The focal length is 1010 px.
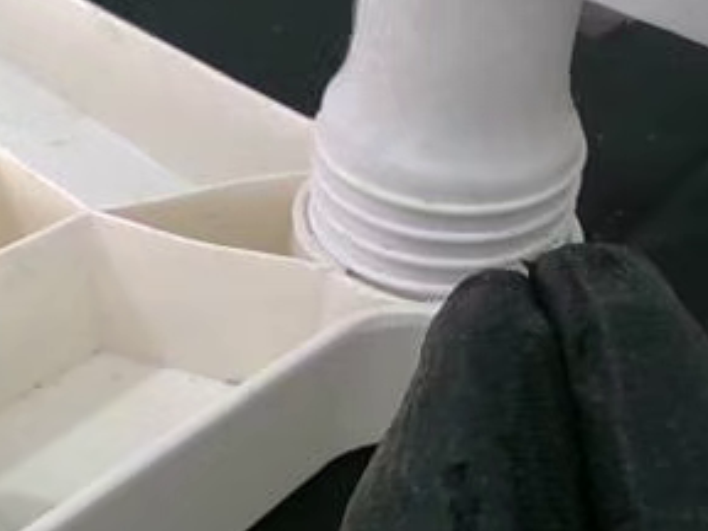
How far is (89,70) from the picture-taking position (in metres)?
0.28

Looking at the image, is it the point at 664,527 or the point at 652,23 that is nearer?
the point at 664,527

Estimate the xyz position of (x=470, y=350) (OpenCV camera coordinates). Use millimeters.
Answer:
(9, 6, 76)

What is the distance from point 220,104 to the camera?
24.7 centimetres

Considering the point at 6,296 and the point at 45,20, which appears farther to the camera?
the point at 45,20

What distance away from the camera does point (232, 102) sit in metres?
0.24

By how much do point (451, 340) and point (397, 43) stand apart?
9.2 centimetres

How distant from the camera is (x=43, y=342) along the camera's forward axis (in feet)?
0.63

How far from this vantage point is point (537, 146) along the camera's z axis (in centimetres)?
17.0

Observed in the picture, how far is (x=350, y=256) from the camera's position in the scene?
183mm

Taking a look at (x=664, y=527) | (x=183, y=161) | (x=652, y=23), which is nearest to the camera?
(x=664, y=527)

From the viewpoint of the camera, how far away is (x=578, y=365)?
0.238 ft

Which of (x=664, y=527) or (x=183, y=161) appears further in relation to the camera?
(x=183, y=161)

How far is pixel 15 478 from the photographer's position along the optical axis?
172 millimetres

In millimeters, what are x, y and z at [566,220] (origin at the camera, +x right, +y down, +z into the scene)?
(39, -8, 184)

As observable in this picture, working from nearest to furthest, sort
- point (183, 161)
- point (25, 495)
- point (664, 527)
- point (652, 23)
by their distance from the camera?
point (664, 527) < point (25, 495) < point (183, 161) < point (652, 23)

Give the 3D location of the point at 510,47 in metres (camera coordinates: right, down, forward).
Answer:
(0.025, -0.035, 0.157)

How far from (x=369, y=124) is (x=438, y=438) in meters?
0.11

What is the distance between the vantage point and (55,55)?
0.29m

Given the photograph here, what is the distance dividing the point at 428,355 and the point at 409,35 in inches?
3.38

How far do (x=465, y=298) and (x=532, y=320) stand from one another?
1.1 centimetres

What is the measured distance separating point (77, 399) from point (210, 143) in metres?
0.09

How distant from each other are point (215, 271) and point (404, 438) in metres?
0.12
